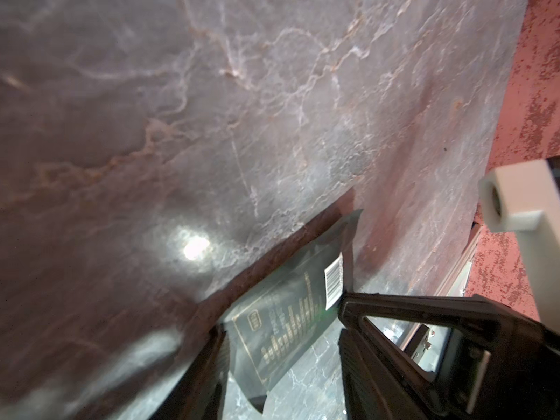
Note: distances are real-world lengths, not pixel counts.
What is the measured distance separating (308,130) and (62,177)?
0.252 feet

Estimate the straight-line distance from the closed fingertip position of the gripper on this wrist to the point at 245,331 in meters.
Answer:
0.019

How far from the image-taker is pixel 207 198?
0.077m

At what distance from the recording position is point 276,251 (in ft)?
0.344

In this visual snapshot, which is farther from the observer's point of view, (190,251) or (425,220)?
(425,220)

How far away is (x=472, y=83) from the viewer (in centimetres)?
19.2

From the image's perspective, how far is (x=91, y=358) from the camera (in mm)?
70

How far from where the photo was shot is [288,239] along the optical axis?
0.354ft

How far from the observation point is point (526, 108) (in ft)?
0.980

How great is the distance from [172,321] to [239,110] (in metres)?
0.070

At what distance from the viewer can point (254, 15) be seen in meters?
0.069

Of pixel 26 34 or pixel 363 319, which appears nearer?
pixel 26 34

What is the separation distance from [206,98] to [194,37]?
14 millimetres

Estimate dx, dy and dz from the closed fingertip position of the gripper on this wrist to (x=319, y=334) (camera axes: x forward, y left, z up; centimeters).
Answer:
(4.9, -2.2, -2.2)

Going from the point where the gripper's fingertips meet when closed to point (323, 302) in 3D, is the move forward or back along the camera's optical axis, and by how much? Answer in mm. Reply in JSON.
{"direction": "forward", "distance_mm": 39}

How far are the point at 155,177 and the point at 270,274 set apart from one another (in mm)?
62

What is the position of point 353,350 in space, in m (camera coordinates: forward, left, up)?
(0.080, -0.025, -0.045)

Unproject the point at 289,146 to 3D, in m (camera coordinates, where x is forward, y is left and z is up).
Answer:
(0.092, -0.004, 0.023)

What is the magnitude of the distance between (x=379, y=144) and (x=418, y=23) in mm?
59

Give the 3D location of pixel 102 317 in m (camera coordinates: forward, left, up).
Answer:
(0.068, 0.050, -0.029)

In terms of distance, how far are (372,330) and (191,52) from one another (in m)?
0.156

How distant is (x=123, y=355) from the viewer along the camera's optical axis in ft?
0.248

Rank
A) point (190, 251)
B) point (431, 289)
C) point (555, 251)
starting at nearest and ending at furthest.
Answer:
1. point (190, 251)
2. point (555, 251)
3. point (431, 289)

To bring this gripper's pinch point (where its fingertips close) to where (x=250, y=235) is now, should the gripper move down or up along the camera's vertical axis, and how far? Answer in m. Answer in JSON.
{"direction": "up", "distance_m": 0.040}

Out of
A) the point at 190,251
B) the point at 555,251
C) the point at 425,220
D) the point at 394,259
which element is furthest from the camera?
the point at 425,220

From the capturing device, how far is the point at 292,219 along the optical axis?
0.105 meters
